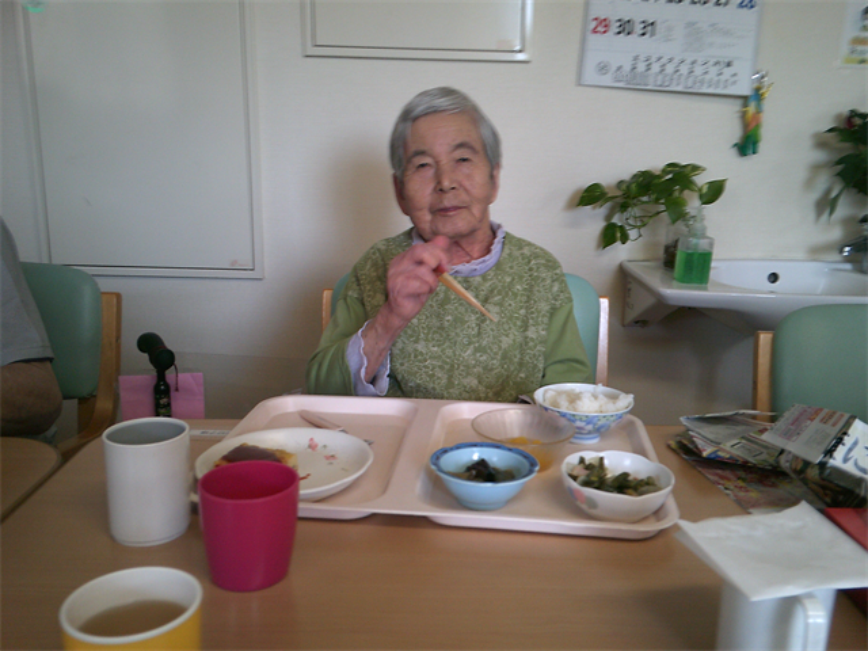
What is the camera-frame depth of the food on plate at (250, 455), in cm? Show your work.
Edge pixels: (215, 462), (296, 463)
True size across the line of sight ≈ 10.1 cm
Size in the image = √((296 - 215)² + (463 - 462)²) = 81 px
Focal length ≈ 600 px
Distance from the camera = focal length × true size / size in the image = 600 × 10.1 / 81 = 74.8 cm
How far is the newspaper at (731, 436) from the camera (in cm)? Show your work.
Edge pixels: (686, 437), (782, 451)
True size across the line of sight ≈ 15.4 cm
Size in the image = √((782 - 686)² + (451 - 437)²) = 97 px
Distance from the camera = focal length × true size / size in the image = 600 × 15.4 / 97 = 95.3 cm
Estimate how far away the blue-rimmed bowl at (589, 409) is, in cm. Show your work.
Edge pixels: (534, 400), (633, 400)
True size across the line of sight ≈ 15.6 cm
Size in the image = 633 - 534 = 99 px
Distance from the camera = focal length × true size / size in the image = 600 × 15.6 / 99 = 94.5 cm
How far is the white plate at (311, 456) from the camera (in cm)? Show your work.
Edge pixels: (208, 448), (365, 472)
True size across the line of sight ≈ 23.2 cm
Size in the image = √((365 - 208)² + (472 - 448)²) = 159 px
Distance from the camera = focal length × true size / size in the image = 600 × 23.2 / 159 = 87.5 cm
